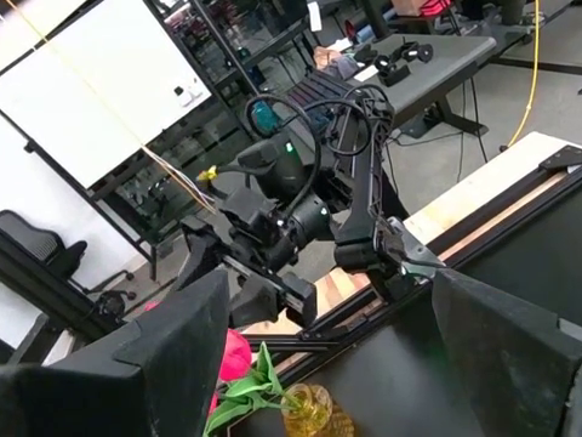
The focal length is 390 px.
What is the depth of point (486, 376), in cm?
8.2
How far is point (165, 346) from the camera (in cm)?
6.5
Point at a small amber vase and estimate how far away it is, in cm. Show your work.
Pixel: (315, 418)
Opposite edges: (283, 410), (342, 410)
Size in pixels = 342 - 283 = 59 px
Physical size ~ 7.8 cm
Distance from the camera = focal length * physical size / size in pixels = 390 * 7.8 / 59 = 51.6 cm
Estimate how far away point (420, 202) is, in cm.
219.1
